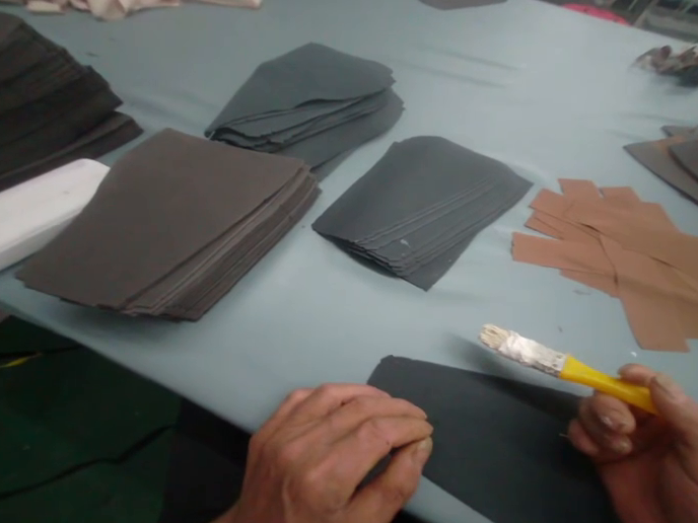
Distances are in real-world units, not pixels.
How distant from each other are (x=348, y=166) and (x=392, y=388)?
0.309 m

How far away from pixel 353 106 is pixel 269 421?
0.407 m

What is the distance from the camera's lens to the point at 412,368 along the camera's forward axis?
244 millimetres

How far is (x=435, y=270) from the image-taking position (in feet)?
0.954

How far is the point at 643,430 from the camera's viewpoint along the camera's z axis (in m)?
0.177

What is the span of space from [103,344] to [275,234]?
0.169 meters

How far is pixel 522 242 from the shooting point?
0.317 meters

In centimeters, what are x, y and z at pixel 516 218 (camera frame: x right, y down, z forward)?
(18.6, -6.3, 33.7)

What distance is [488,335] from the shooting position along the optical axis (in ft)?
0.734

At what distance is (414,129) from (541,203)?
0.694 feet

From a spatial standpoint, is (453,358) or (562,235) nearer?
(453,358)

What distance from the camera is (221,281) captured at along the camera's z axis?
0.884 feet

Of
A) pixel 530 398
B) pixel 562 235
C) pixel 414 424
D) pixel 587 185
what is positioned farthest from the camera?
pixel 587 185

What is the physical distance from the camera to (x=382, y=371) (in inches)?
9.61

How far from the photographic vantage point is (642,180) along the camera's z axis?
1.265 feet

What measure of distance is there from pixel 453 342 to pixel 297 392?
12.8 centimetres

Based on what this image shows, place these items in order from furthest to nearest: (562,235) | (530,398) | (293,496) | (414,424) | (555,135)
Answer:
(555,135) > (562,235) > (530,398) > (414,424) > (293,496)

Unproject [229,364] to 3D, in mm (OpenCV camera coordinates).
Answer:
(-87, 102, 248)

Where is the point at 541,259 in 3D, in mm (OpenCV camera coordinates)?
(195, -3, 305)

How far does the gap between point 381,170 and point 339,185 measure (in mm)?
55

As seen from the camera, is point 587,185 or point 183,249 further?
point 587,185

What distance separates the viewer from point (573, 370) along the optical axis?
0.191 m
